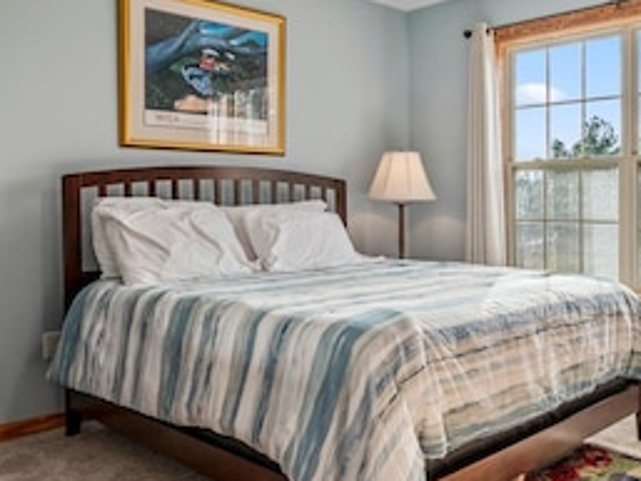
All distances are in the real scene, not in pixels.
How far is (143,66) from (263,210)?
1031mm

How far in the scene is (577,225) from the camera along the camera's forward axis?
4.13 m

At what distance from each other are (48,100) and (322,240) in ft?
5.08

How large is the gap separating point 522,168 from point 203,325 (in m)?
2.65

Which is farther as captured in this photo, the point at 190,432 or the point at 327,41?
the point at 327,41

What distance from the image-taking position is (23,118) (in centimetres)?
378

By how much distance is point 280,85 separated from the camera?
454 cm

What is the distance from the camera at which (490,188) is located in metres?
4.46

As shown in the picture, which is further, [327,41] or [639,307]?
[327,41]

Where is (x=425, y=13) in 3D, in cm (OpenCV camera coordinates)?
(82, -176, 505)

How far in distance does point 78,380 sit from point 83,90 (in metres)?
1.49

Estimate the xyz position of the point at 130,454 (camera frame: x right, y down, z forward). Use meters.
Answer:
(-0.80, 0.97, 3.44)

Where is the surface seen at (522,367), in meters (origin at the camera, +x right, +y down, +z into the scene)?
(0.74, 0.47, 2.34)

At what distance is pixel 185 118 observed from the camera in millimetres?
4229

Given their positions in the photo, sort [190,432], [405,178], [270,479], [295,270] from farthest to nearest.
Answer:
[405,178], [295,270], [190,432], [270,479]

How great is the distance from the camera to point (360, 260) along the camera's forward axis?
13.6 ft

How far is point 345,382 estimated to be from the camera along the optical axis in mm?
2013

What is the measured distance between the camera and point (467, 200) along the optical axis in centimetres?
466

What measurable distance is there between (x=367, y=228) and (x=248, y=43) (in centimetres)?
156

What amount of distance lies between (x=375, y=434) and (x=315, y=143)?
3.09 m

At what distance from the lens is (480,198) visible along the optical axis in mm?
4524

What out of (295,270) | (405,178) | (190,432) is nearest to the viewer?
(190,432)
